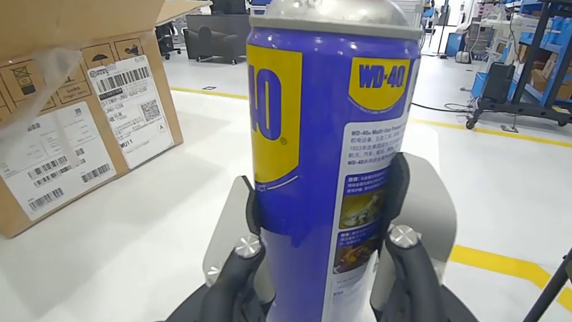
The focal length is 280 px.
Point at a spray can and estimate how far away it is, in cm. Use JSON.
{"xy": [329, 102], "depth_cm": 8.2}
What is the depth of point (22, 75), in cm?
23.6
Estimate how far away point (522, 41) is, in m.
2.505
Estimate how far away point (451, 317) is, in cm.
7.3
